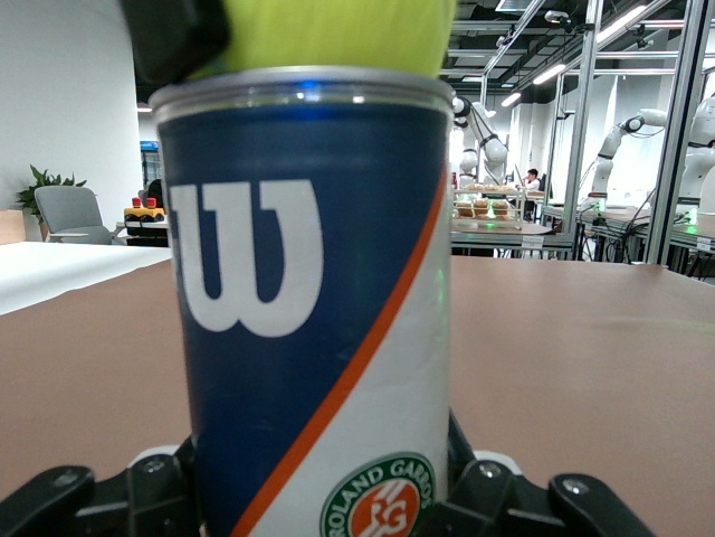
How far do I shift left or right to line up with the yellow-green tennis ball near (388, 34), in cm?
1.6 right

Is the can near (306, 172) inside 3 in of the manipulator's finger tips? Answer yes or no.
No

